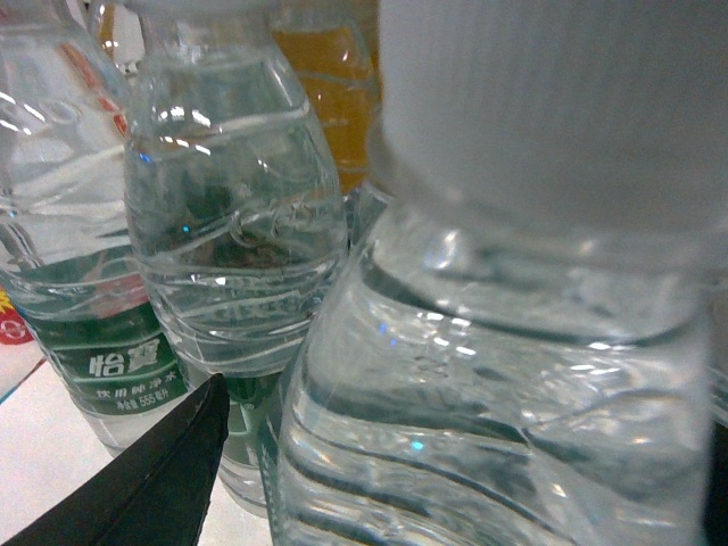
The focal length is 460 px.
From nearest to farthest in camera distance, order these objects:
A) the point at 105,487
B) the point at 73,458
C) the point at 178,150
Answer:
the point at 105,487, the point at 178,150, the point at 73,458

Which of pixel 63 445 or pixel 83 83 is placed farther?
pixel 63 445

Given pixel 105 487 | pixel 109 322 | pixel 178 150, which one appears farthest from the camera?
pixel 109 322

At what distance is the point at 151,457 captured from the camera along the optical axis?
0.242 feet

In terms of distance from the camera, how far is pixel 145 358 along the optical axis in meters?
0.165

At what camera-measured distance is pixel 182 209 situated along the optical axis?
115 mm

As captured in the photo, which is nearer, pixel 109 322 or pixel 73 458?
pixel 109 322

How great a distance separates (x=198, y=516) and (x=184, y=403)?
2.1 cm

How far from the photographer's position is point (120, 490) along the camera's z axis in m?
0.067

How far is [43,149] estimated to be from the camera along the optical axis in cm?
12.0

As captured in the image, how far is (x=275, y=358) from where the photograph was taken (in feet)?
0.433

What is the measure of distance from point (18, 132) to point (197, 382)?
0.083 m

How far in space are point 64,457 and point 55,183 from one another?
18.2 cm

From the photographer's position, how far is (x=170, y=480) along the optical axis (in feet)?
0.247

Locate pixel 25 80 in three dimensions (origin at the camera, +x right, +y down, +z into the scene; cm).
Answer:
(-8.8, -5.2, 11.4)

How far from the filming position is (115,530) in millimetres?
63

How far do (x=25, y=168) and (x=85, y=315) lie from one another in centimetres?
4.8

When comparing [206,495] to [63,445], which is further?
[63,445]

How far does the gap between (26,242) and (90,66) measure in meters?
0.054

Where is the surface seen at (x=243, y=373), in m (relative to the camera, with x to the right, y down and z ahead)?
(-0.038, 0.026, 0.132)

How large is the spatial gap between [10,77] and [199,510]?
11.5 centimetres

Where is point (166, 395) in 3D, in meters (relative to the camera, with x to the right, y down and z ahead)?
(-0.082, 0.044, 0.180)

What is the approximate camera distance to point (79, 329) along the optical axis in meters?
0.149
